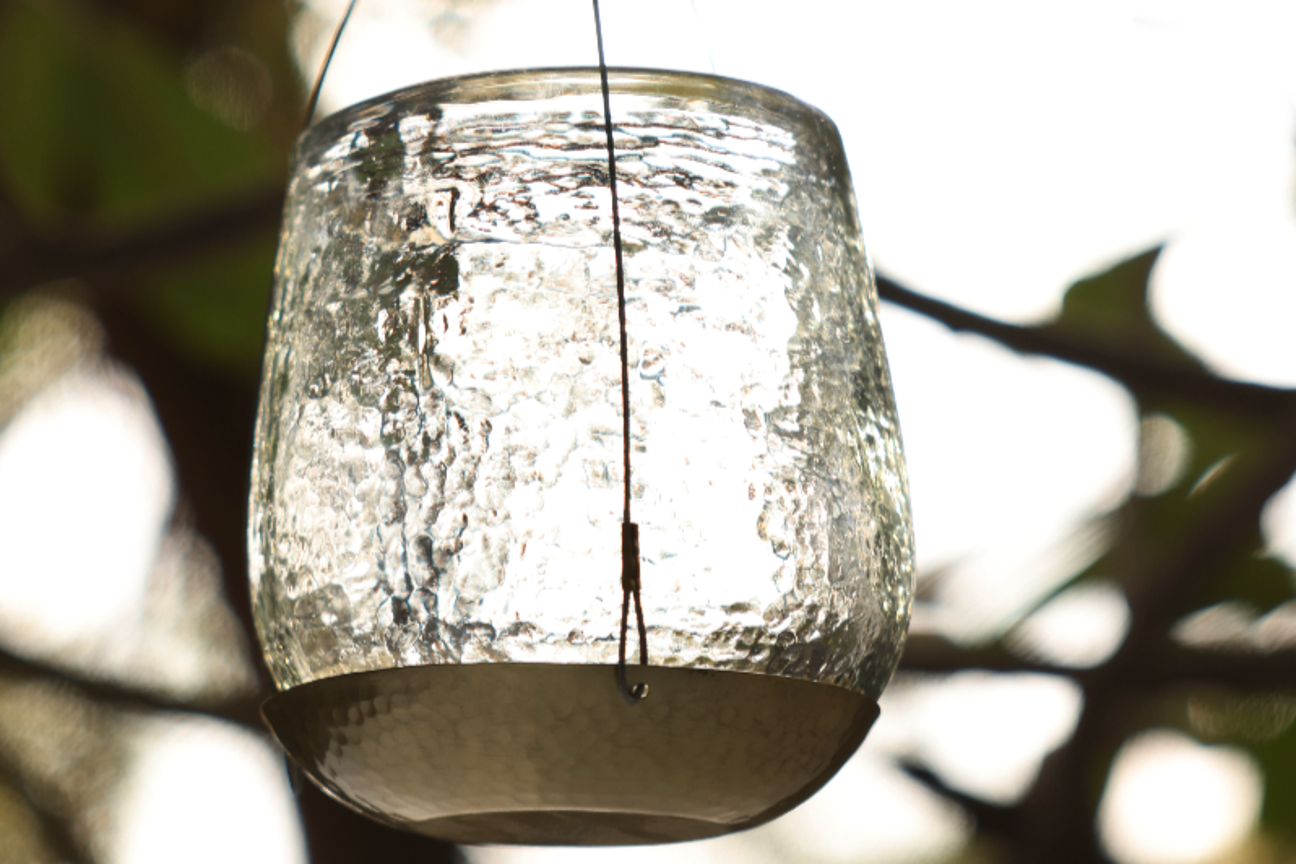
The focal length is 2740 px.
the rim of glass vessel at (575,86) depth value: 16.6 inches
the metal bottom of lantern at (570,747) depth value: 15.7 inches
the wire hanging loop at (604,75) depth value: 16.5 inches
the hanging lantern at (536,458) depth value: 16.0 inches
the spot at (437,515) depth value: 16.0 inches
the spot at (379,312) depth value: 16.6 inches
